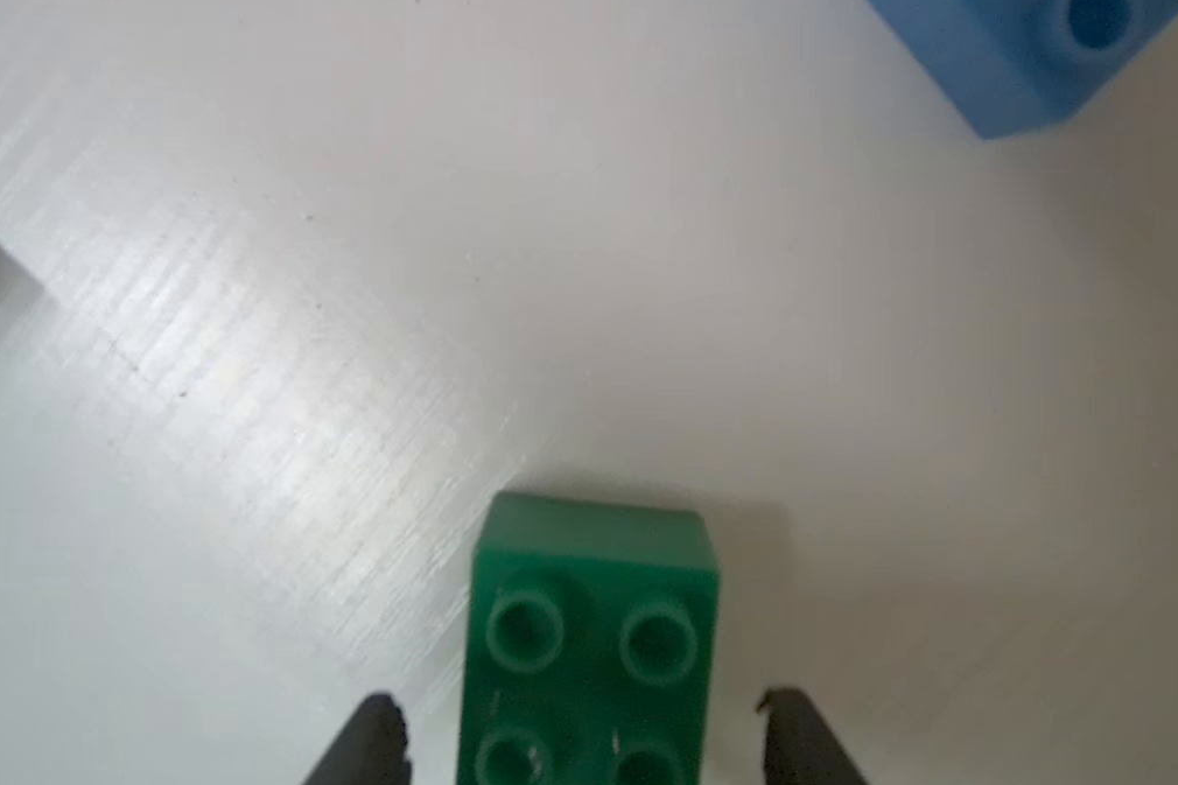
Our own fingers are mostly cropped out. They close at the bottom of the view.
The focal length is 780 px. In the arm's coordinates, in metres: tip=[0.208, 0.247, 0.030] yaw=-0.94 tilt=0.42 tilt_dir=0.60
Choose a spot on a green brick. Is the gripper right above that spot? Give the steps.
Green brick: at (581, 776)
Spot straight below the gripper: (570, 748)
Offset right in the picture ≈ 0.001 m
Offset up in the picture ≈ -0.003 m
Picture right, in the arm's axes = (cos(yaw), sin(yaw)) = (cos(-0.94), sin(-0.94)) = (0.590, -0.808)
Picture up, in the arm's axes = (-sin(yaw), cos(yaw)) = (0.808, 0.590)
Move = offset right × picture right + offset up × picture up = 0.001 × (0.590, -0.808) + (-0.003) × (0.808, 0.590) = (-0.002, -0.003) m
Target = tip + move = (0.208, 0.247) + (-0.002, -0.003) = (0.206, 0.244) m
Distance to move = √((-0.002)² + (-0.003)²) = 0.004 m
Lined up (within 0.02 m)? 0.004 < 0.02, so yes
